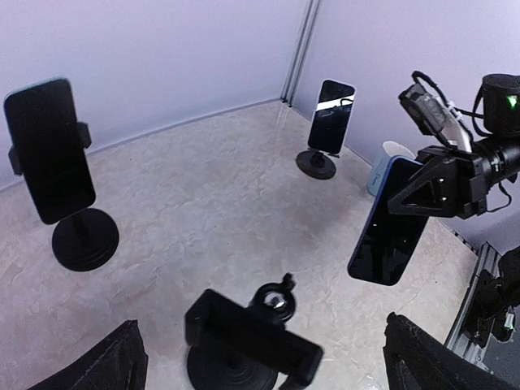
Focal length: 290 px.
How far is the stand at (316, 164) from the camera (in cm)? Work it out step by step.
Physical size ≈ 9.3 cm
Opposite edges: (297, 155), (335, 173)
Apparent size = √((335 - 297)² + (173 - 155)²) = 42 px
Depth = focal length · physical size / apparent size = 290 · 9.3 / 42 = 64.2 cm
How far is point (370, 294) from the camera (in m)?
0.426
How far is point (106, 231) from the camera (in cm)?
39.3
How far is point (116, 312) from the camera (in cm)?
32.6
